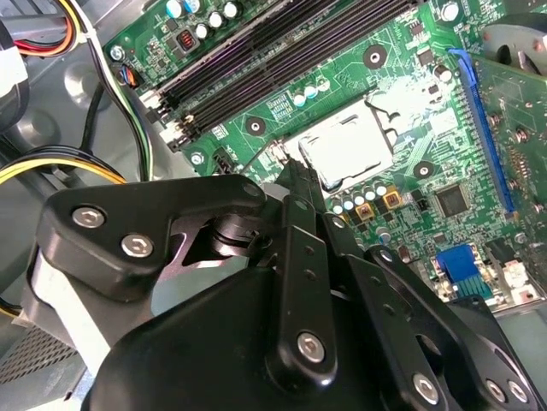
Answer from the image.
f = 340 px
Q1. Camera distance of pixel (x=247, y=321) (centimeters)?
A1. roughly 7.2cm

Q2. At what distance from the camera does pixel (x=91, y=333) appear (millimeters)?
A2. roughly 70mm

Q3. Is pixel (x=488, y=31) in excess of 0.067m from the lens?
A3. yes

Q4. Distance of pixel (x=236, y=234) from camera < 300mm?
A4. yes

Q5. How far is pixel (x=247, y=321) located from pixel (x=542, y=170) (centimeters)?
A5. roughly 14.5cm

